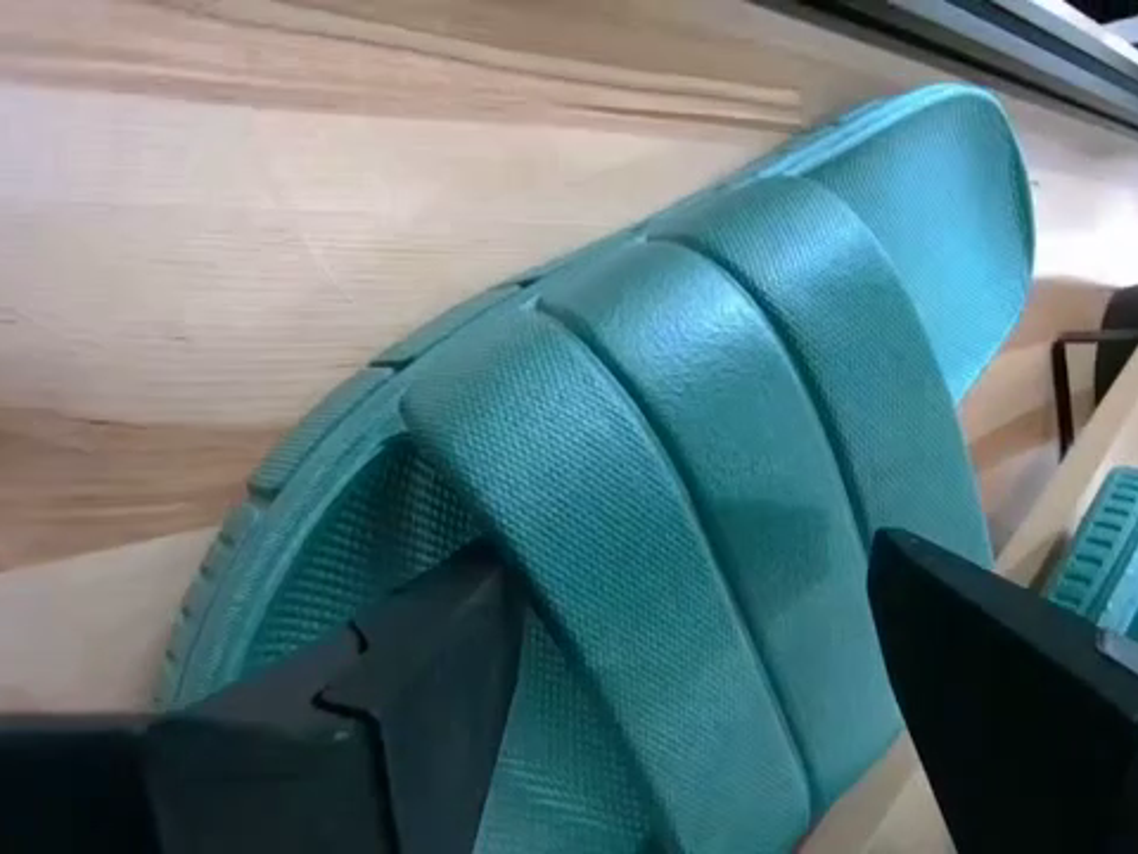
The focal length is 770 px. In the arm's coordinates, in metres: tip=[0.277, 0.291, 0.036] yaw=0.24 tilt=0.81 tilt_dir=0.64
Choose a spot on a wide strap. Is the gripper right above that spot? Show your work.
Wide strap: at (688, 475)
Where the gripper would land: (695, 562)
Error right in the image ≈ -0.002 m
Error up in the image ≈ 0.013 m
Image right, in the arm's axes = (cos(yaw), sin(yaw)) = (cos(0.24), sin(0.24)) = (0.971, 0.238)
Image up, in the arm's axes = (-sin(yaw), cos(yaw)) = (-0.238, 0.971)
Move = error right * image right + error up * image up = -0.002 * (0.971, 0.238) + 0.013 * (-0.238, 0.971) = (-0.005, 0.012) m
New position = tip + move = (0.277, 0.291) + (-0.005, 0.012) = (0.272, 0.303) m
Distance to move = sqrt((-0.005)^2 + 0.012^2) = 0.013 m
Lined up (within 0.02 m)? 0.013 < 0.02, so yes
